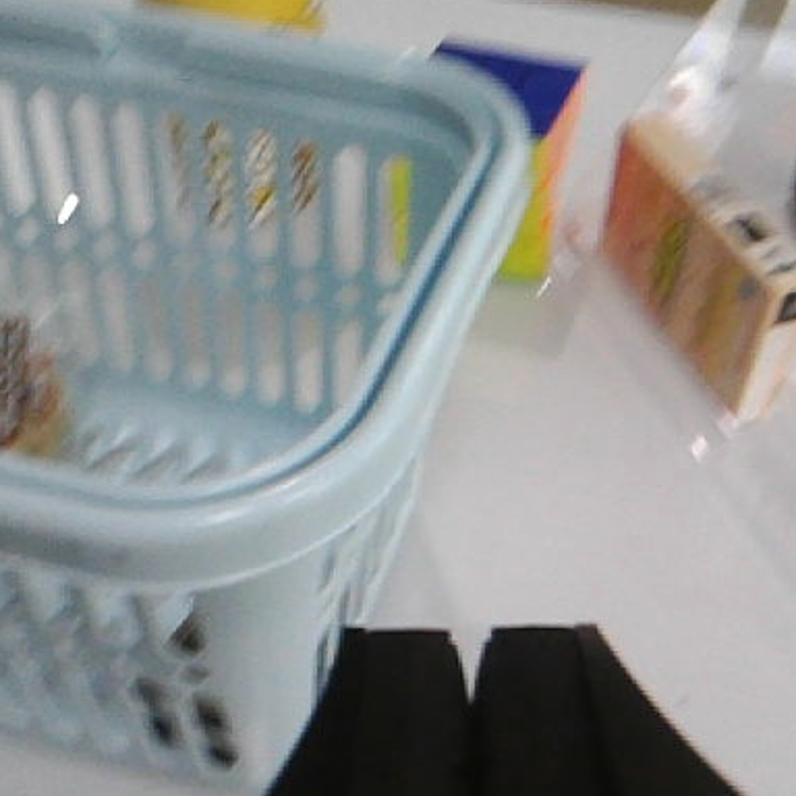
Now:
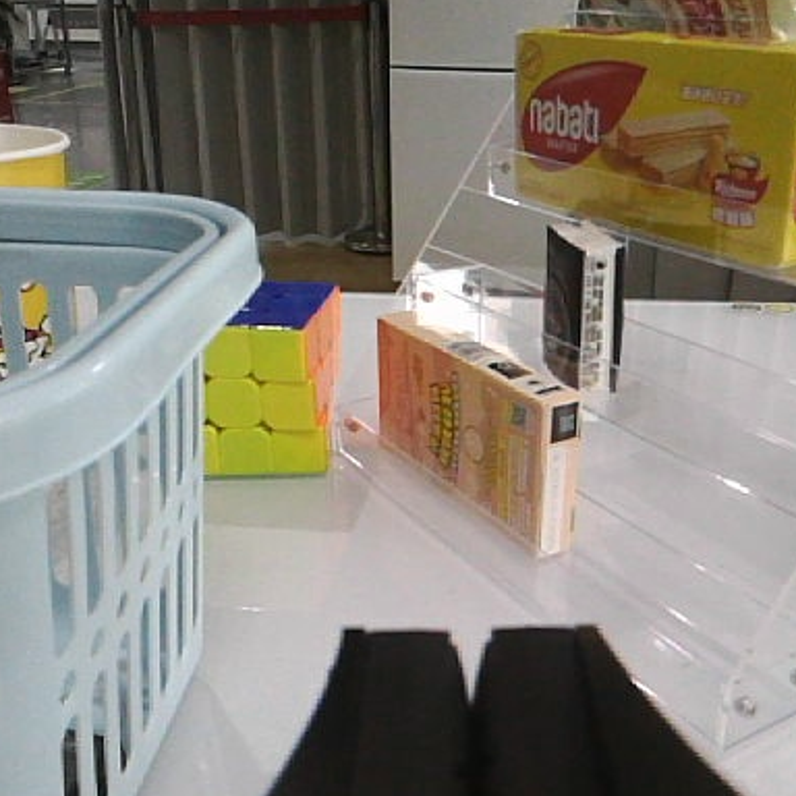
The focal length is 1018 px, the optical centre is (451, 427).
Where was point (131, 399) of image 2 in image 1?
[412, 428]
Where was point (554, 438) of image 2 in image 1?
[778, 320]
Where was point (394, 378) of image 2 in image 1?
[629, 192]
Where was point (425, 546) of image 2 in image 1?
[628, 382]
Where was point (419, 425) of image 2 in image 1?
[644, 249]
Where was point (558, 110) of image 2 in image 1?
out of view
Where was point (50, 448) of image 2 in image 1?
[350, 502]
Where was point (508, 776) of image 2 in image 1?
on the gripper
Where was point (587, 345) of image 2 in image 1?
out of view
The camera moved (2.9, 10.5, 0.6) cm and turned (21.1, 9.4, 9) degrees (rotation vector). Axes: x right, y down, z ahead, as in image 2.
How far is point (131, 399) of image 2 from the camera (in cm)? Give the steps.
In image 1: (412, 428)
Lens distortion: small
Corrected for the turn = (412, 428) rotated by (-21.1, -9.4, -9) degrees = (264, 846)
Parallax in y = 846 - 399 = 447 px
Pixels from centre = 846 - 427 = 419 px
Depth = (focal length × move down - pixels from centre × move ahead) / parallax = (1018 × 10.5 - 419 × 0.6) / 447 = (10689 - 251.4) / 447 = 10437.6 / 447 = 23.4 cm
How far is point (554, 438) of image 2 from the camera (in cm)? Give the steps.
In image 1: (778, 320)
Lens distortion: small
Corrected for the turn = (778, 320) rotated by (-21.1, -9.4, -9) degrees = (615, 661)
Parallax in y = 661 - 438 = 223 px
Pixels from centre = 661 - 427 = 234 px
Depth = (focal length × move down - pixels from centre × move ahead) / parallax = (1018 × 10.5 - 234 × 0.6) / 223 = (10689 - 140.4) / 223 = 10548.6 / 223 = 47.3 cm
